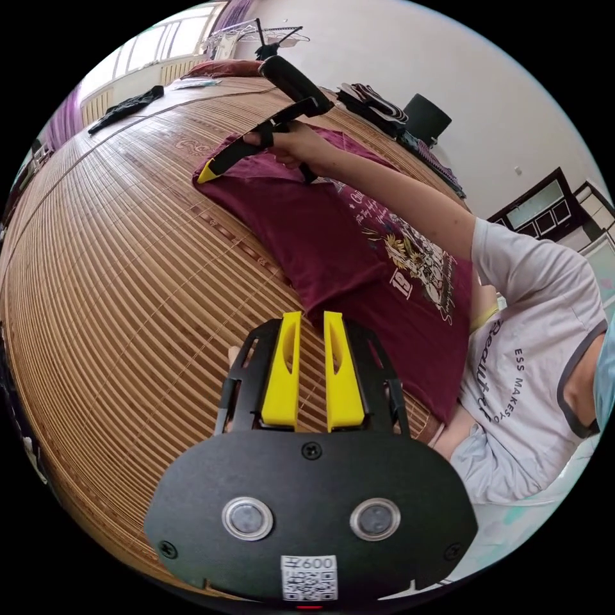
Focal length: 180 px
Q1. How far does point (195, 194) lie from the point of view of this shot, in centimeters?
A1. The camera is 26.6 cm from point (195, 194).

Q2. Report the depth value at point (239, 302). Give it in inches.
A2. 9.8 in, roughly.

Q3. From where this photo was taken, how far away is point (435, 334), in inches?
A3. Looks like 15.1 in.

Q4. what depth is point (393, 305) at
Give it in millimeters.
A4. Somewhere near 350 mm.

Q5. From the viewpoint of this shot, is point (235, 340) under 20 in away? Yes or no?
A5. Yes

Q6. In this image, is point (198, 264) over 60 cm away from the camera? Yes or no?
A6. No

